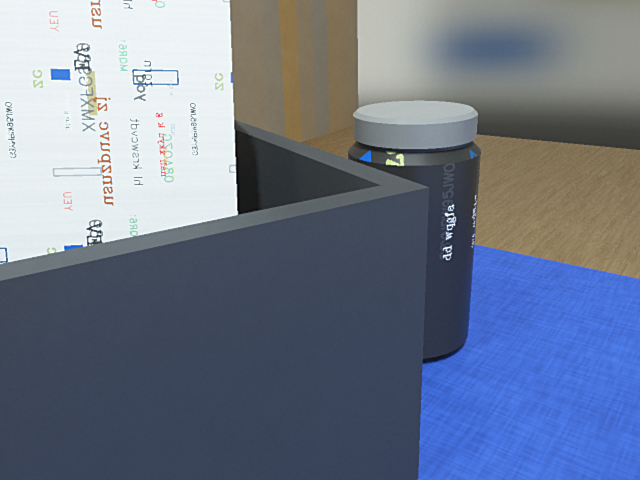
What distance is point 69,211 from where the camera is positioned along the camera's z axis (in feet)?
0.643

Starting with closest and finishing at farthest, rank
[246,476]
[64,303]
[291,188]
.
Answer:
[64,303], [246,476], [291,188]

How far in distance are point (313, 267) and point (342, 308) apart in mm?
19

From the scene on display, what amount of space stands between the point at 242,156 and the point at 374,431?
0.149m

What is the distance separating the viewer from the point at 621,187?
318.1 cm

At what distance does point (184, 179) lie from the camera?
0.204 metres

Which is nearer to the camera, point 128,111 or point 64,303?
point 64,303

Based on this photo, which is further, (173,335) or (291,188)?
(291,188)

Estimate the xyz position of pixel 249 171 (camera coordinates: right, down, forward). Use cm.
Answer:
(-3.5, -3.4, 28.5)

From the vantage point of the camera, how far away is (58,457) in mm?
148

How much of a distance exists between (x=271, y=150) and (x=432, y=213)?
3.13 inches

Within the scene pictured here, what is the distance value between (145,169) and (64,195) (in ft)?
0.092

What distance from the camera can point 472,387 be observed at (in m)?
0.282

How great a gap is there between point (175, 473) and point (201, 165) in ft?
0.332

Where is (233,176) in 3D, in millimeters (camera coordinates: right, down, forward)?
(-31, -23, 208)

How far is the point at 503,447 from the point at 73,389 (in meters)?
0.178

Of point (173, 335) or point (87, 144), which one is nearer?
point (173, 335)

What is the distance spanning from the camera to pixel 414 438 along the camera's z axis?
8.65 inches

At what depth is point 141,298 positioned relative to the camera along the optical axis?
0.481 feet

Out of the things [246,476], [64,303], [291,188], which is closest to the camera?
[64,303]

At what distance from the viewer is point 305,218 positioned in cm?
16.4

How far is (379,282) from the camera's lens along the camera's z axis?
18.6cm

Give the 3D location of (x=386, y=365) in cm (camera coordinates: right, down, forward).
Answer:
(2.3, 4.3, 20.0)
